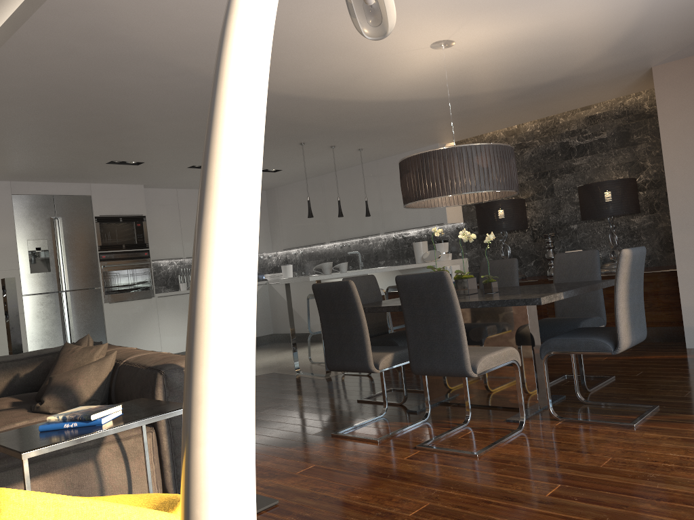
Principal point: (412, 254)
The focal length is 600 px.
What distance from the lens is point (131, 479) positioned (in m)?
2.70

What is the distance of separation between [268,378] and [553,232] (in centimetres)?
362

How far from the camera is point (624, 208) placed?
5.96 meters

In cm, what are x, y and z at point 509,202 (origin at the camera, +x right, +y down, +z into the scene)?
(111, -59, 681)

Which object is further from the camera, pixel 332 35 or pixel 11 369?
pixel 11 369

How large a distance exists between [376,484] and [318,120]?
12.8 ft

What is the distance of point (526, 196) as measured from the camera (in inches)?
285

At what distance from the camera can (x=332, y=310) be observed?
3.63 meters

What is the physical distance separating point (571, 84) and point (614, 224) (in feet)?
5.07

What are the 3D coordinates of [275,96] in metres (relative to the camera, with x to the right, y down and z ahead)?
(-1.12, -1.29, 4.87)

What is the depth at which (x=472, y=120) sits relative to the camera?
653cm

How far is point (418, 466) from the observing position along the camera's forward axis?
9.82ft

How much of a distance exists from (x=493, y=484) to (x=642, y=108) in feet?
16.1

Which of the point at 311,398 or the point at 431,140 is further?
the point at 431,140

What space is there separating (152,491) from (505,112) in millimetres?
4999

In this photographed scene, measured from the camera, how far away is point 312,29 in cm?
362

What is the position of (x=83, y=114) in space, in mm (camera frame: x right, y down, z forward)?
(-2628, -1115, 4766)

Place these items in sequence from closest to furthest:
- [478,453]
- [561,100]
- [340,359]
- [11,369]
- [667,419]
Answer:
1. [478,453]
2. [667,419]
3. [340,359]
4. [11,369]
5. [561,100]

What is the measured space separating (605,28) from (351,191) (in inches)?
199

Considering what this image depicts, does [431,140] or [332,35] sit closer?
[332,35]

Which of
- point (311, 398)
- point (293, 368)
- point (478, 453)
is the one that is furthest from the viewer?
point (293, 368)

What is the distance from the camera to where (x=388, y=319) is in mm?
6468

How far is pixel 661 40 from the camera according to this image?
15.0 ft
